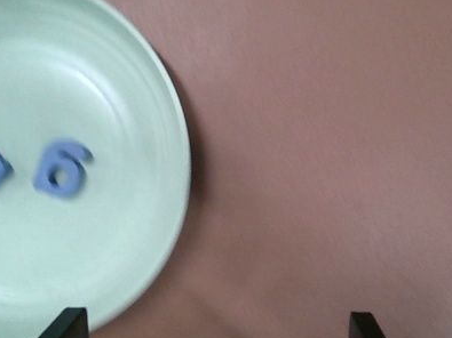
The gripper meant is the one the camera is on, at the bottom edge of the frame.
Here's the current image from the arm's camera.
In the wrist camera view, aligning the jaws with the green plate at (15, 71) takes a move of 122 millimetres left and 108 millimetres up.
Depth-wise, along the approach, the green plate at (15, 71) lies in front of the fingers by 96 millimetres.
